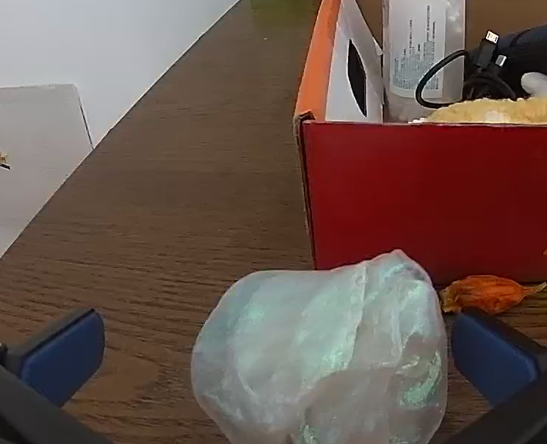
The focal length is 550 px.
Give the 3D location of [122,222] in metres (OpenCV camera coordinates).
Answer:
(-0.075, 0.001, 0.266)

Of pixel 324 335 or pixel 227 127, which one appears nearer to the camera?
pixel 324 335

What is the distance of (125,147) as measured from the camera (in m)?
0.33

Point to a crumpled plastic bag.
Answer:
(328, 362)

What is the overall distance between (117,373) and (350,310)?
0.10 meters

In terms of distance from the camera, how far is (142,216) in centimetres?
26.8

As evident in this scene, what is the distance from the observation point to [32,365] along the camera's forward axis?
105 millimetres

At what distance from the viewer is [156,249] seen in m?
0.25

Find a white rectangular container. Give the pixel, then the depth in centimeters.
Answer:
(420, 39), 26.8 centimeters

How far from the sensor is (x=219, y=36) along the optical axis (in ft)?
1.58

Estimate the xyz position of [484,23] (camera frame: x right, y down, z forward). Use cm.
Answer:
(14.9, -13.8, 34.9)

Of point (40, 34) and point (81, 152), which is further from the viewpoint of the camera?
point (81, 152)

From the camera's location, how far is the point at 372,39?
36.2 centimetres

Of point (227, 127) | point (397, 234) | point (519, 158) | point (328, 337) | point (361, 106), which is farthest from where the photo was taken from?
point (227, 127)

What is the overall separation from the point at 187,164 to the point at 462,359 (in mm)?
206

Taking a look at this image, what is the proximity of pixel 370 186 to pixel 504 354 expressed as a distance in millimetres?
79

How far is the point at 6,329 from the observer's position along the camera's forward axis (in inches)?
8.42

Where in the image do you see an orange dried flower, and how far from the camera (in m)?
[490,293], 0.185 m

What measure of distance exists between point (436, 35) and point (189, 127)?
161 millimetres

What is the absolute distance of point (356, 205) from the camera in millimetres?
182
